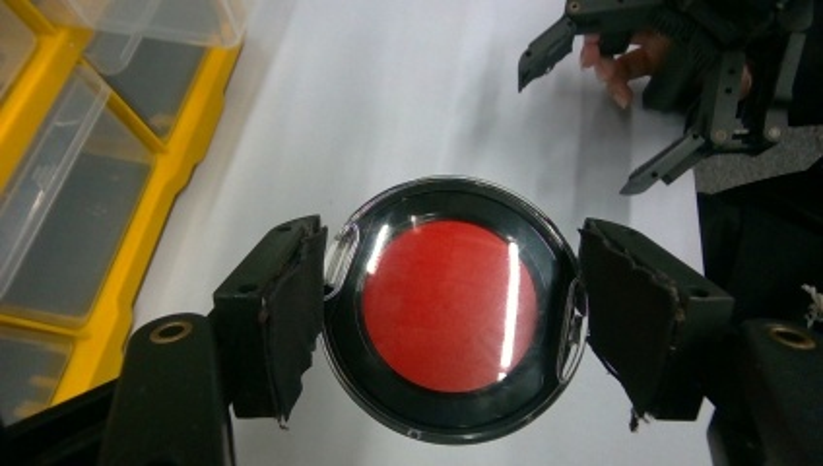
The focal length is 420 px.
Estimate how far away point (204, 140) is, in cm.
29.9
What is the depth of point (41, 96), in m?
0.181
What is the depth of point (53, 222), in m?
0.203
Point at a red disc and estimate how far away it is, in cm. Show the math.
Position in the image: (449, 299)
Endpoints: (429, 224), (470, 388)
Size in the image = sqrt((470 - 429)^2 + (388 - 224)^2) = 169 px
Actual size: about 3.4 cm
Distance from the camera = focal length * actual size / size in the image = 420 * 3.4 / 169 = 8.4 cm
